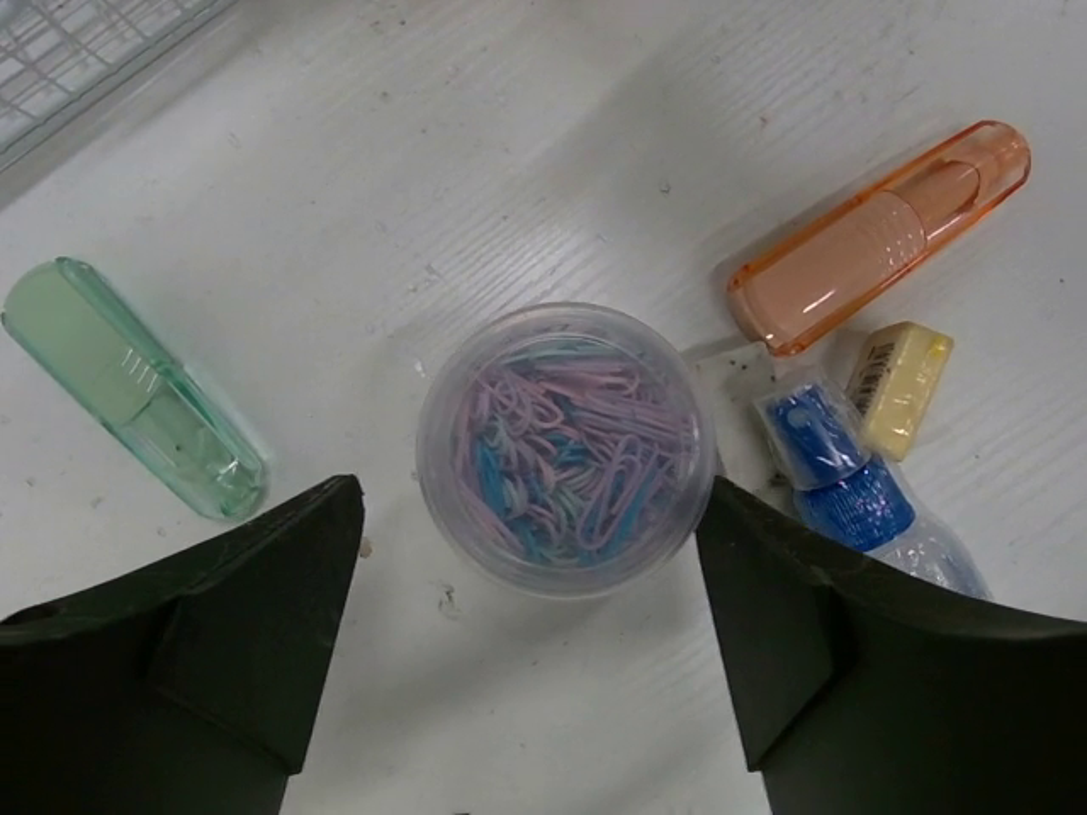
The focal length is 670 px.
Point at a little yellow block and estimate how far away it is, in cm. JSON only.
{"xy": [901, 387], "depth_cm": 15.8}
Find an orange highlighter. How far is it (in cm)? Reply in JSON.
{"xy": [882, 236], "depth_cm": 16.7}
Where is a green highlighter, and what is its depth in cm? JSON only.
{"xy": [138, 411], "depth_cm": 17.6}
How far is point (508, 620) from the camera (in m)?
0.183
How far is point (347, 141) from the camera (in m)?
0.186
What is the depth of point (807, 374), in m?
0.157
